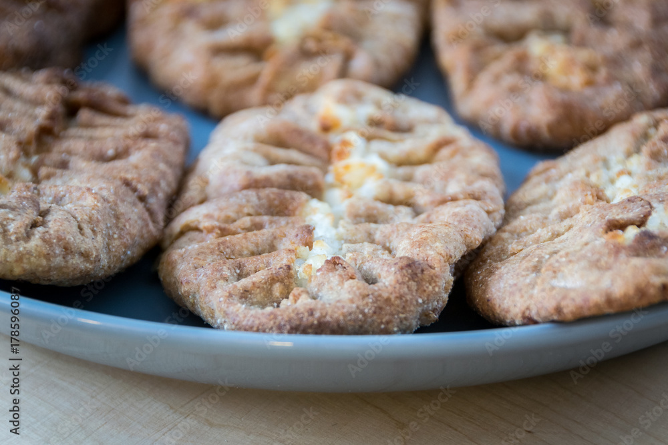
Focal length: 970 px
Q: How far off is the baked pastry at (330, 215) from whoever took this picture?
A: Roughly 23.8 centimeters
